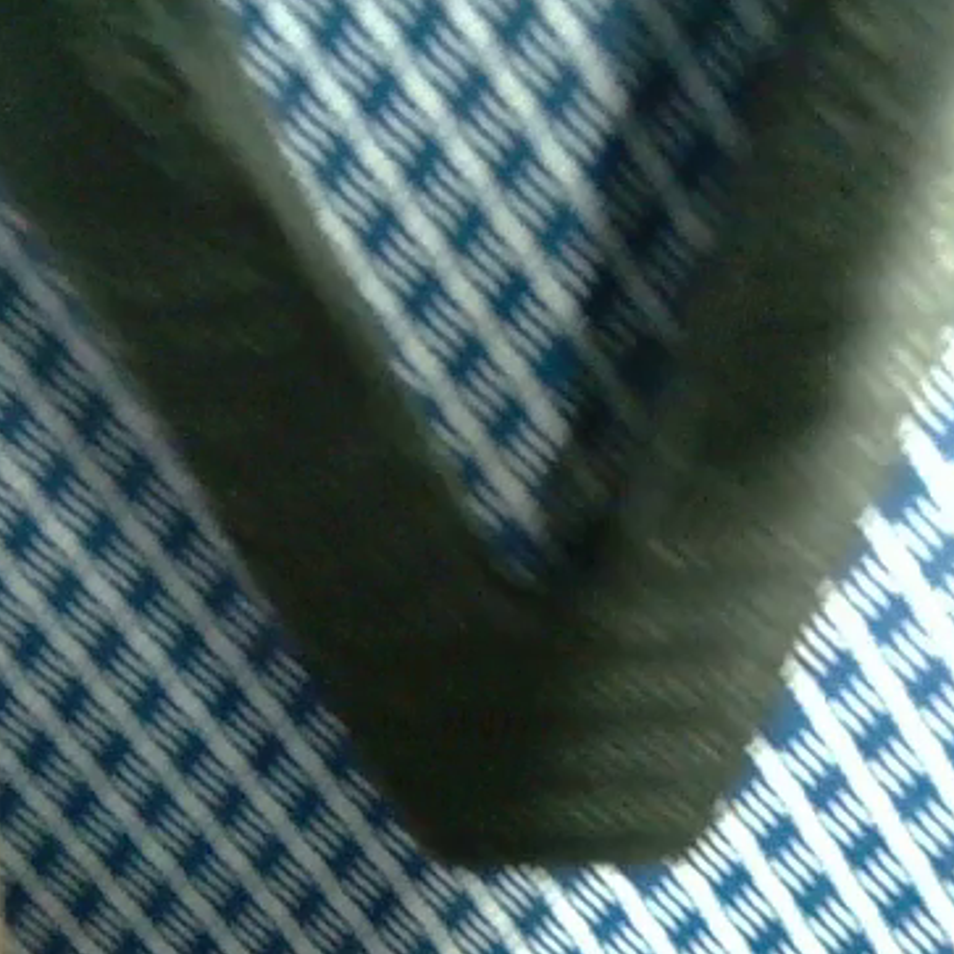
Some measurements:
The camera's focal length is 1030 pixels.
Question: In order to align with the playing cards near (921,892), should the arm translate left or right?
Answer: Right.

